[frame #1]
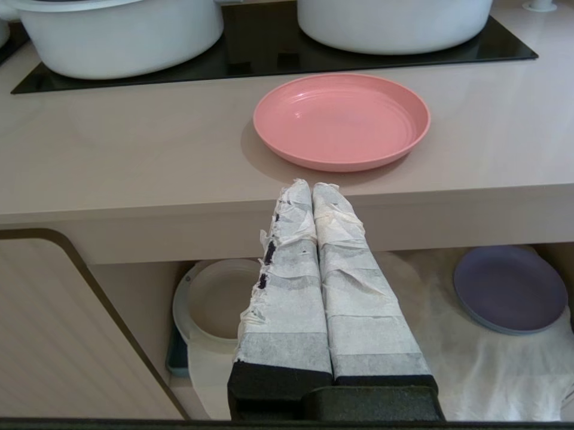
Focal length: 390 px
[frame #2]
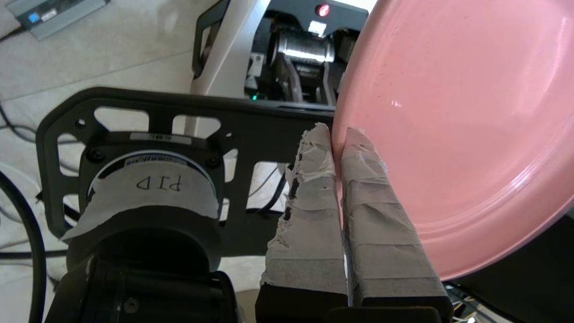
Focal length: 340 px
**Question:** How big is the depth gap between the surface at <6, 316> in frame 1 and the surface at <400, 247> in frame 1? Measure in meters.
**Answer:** 0.083m

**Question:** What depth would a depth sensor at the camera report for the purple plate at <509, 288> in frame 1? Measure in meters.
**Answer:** 0.764m

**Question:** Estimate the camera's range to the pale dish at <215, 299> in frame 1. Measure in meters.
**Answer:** 0.801m

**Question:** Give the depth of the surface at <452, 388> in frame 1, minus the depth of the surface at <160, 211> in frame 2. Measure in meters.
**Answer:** 0.512m

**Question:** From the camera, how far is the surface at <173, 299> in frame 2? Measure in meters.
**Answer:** 0.158m

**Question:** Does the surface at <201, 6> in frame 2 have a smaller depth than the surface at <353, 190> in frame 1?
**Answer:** no

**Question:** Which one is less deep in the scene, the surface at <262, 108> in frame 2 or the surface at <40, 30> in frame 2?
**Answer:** the surface at <262, 108> in frame 2

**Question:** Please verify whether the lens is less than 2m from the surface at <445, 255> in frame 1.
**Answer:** yes

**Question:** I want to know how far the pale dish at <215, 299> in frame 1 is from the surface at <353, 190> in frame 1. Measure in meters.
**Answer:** 0.500m

